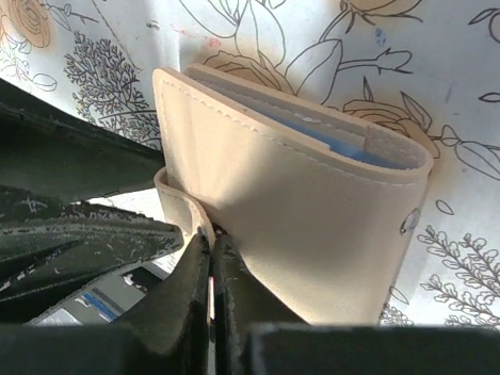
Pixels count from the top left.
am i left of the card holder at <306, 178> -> yep
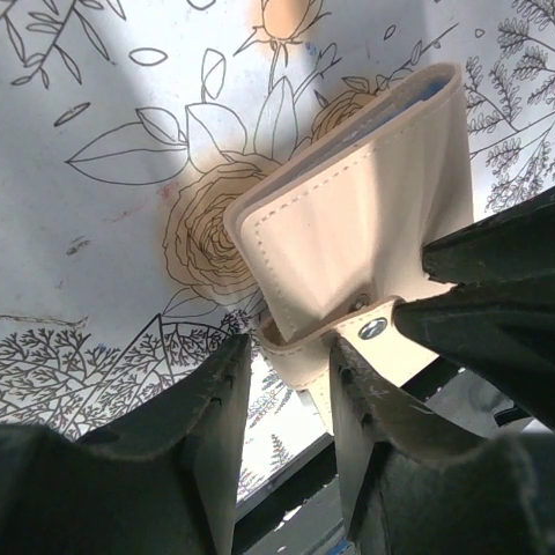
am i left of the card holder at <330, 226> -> yep
